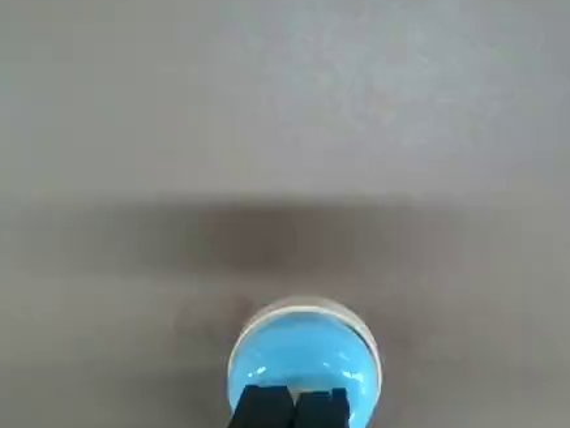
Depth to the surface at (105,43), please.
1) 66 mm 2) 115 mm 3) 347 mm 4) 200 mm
4
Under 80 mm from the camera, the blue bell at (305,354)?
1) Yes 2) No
2
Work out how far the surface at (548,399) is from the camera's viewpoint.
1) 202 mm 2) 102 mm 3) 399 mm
1
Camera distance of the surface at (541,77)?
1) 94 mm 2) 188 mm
2
